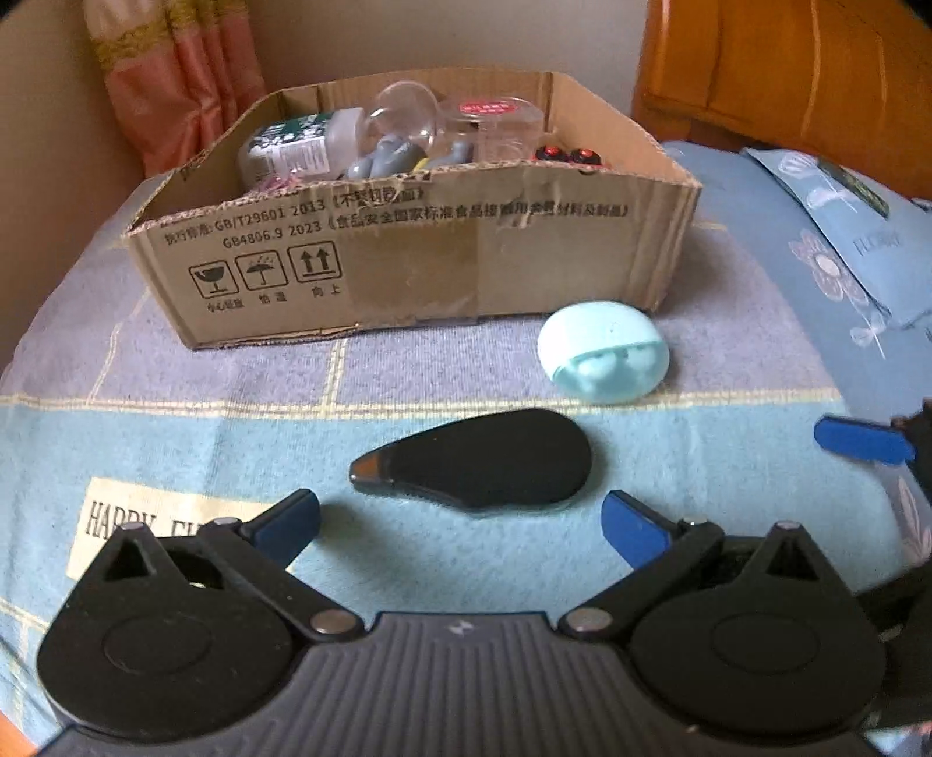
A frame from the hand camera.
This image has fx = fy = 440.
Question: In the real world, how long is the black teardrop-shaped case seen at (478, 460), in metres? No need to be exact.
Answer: 0.09 metres

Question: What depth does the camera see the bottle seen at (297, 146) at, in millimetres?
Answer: 232 millimetres

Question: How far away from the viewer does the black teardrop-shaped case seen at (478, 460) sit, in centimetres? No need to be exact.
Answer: 15 centimetres

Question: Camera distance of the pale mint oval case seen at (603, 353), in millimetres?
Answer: 169 millimetres

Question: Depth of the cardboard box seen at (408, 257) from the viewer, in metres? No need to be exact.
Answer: 0.17 metres

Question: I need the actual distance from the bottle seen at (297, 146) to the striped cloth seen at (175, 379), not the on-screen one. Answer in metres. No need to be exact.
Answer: 0.16 metres

